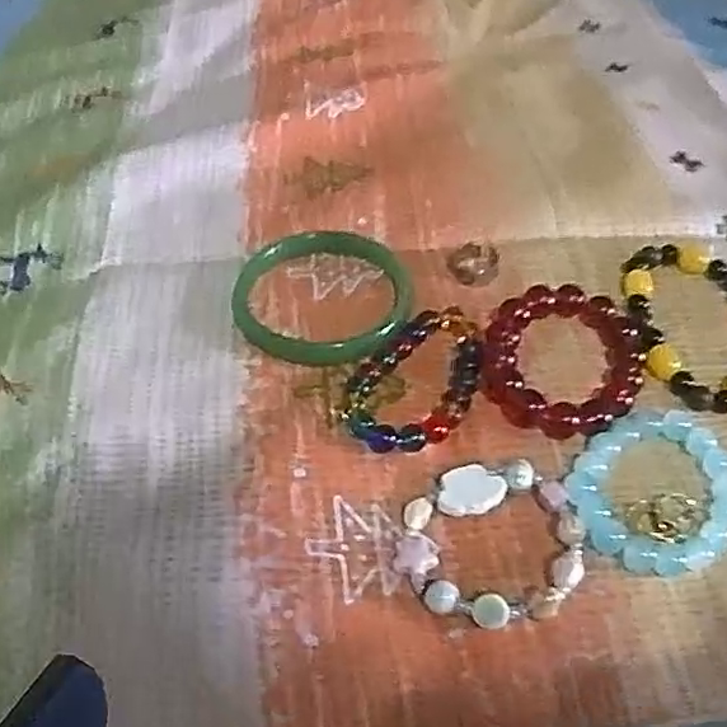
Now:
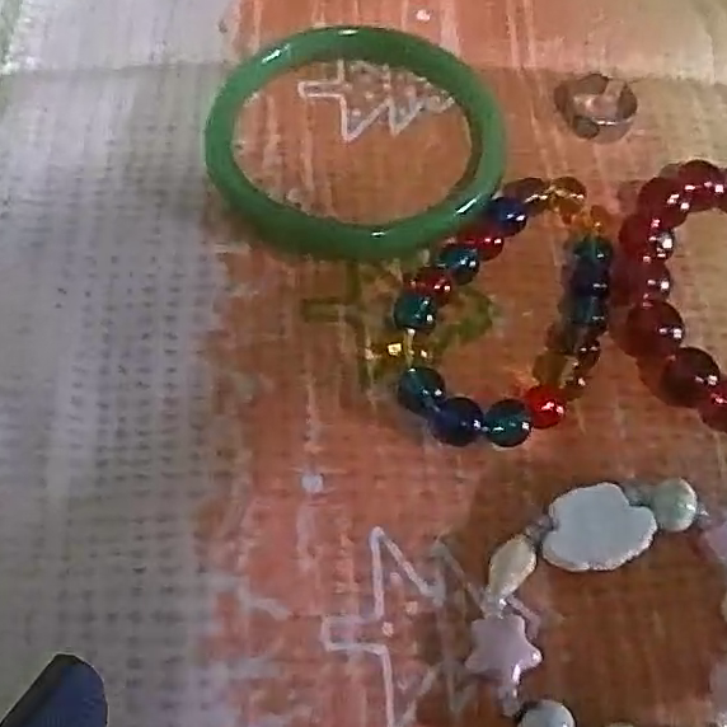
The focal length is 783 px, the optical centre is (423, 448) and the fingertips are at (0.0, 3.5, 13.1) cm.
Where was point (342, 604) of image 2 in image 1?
[317, 533]
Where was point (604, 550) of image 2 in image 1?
[474, 501]
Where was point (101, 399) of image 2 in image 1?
[176, 438]
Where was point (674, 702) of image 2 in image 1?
[526, 583]
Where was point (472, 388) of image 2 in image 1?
[393, 423]
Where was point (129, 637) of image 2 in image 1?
[193, 546]
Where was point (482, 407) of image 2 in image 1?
[395, 429]
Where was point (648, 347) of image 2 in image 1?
[502, 394]
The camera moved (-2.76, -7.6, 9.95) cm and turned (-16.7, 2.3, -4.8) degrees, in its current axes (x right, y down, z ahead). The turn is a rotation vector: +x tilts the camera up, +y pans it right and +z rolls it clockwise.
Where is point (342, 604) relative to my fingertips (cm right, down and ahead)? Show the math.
Match in image 1: (317, 533)
Lens distortion: small
Without the rotation = (317, 533) rotated by (16.7, -2.3, 4.8) degrees = (286, 292)
Disparity in y = 292 - 604 = -312 px
Pixels from centre = 292 - 448 = -156 px
Depth = (focal length * move down - pixels from centre * move ahead) / disparity = (783 * (-7.6) - (-156) * 9.95) / (-312) = (-5950.8 - (-1552.2)) / (-312) = -4398.6 / (-312) = 14.1 cm
Right of the camera = (x - centre x) * depth / focal length = (342 - 423) * 14.1 / 783 = -1.5 cm
Down from the camera = (y - centre y) * depth / focal length = (604 - 448) * 14.1 / 783 = 2.8 cm
From the fingertips = (right, down, depth) - fingertips = (-1.5, 2.8, 14.1) - (0.0, 3.5, 13.1) = (-1.5, -0.7, 1.0) cm
Between the fingers? maybe
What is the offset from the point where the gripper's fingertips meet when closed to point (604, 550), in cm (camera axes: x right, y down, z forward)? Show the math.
Match in image 1: (474, 501)
Lens distortion: small
Without the rotation = (474, 501) rotated by (16.7, -2.3, 4.8) degrees = (448, 273)
Disparity in y = 273 - 550 = -277 px
Pixels from centre = 273 - 448 = -175 px
Depth = (focal length * move down - pixels from centre * move ahead) / disparity = (783 * (-7.6) - (-175) * 9.95) / (-277) = (-5950.8 - (-1741.25)) / (-277) = -4209.55 / (-277) = 15.2 cm
Right of the camera = (x - centre x) * depth / focal length = (604 - 423) * 15.2 / 783 = 3.5 cm
Down from the camera = (y - centre y) * depth / focal length = (550 - 448) * 15.2 / 783 = 2.0 cm
From the fingertips = (right, down, depth) - fingertips = (3.5, 2.0, 15.2) - (0.0, 3.5, 13.1) = (3.5, -1.5, 2.1) cm
Between the fingers? no
